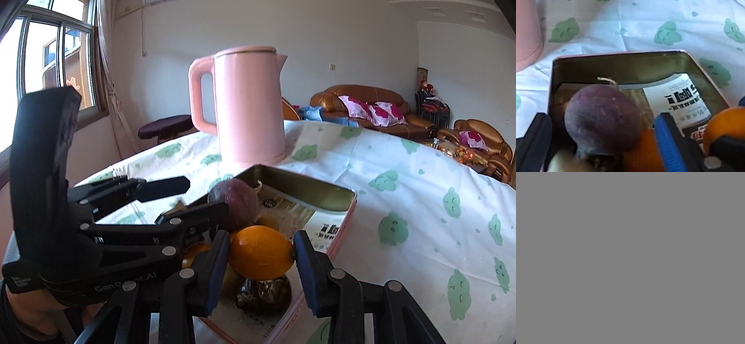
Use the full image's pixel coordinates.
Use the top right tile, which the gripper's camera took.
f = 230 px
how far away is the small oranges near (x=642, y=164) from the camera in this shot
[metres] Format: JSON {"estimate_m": 0.142}
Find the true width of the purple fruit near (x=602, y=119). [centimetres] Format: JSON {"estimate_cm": 5.1}
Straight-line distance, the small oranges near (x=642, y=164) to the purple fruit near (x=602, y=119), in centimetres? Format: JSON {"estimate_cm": 4.4}
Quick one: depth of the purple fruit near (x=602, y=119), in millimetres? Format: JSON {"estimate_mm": 137}
